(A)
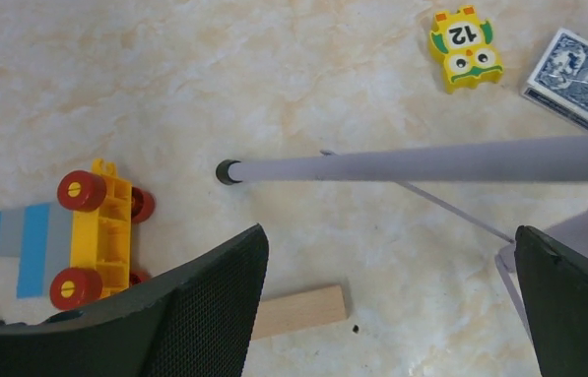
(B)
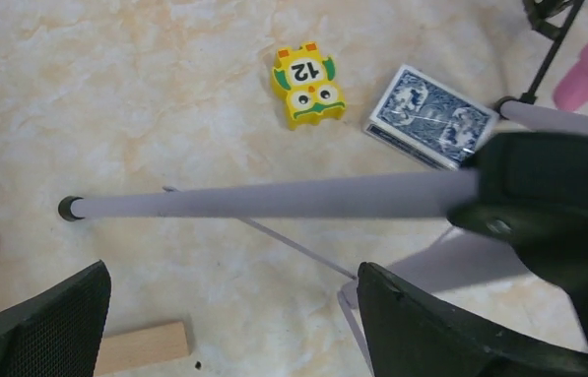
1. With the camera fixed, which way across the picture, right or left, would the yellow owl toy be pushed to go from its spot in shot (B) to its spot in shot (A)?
right
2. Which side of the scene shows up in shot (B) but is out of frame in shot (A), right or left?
right
